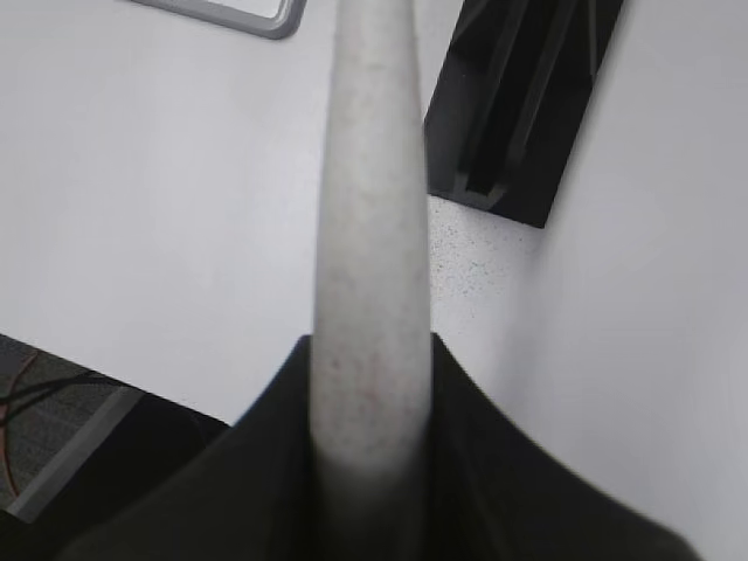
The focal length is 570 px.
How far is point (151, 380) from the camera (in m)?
0.340
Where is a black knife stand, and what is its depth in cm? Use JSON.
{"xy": [514, 105], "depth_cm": 18.7}
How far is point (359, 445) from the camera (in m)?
0.087
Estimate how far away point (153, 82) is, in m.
0.339
